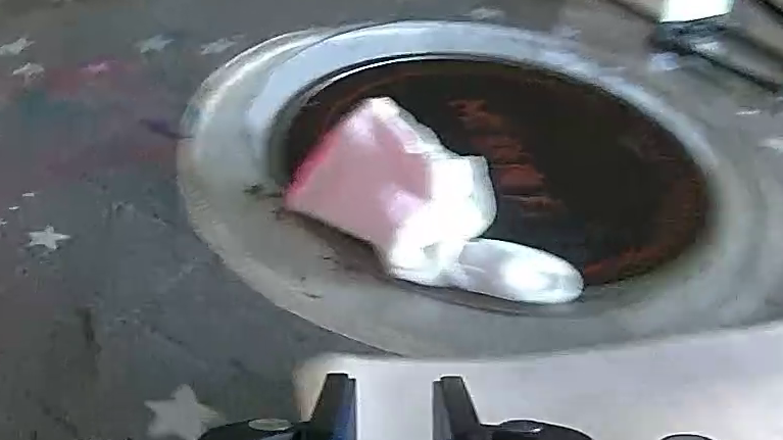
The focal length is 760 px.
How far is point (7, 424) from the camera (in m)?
0.223
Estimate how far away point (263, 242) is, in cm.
31.2
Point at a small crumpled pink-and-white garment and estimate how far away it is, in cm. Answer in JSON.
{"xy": [421, 195], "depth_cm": 30.2}
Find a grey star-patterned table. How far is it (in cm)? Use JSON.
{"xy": [33, 205], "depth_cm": 31.6}
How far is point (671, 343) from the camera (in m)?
0.281
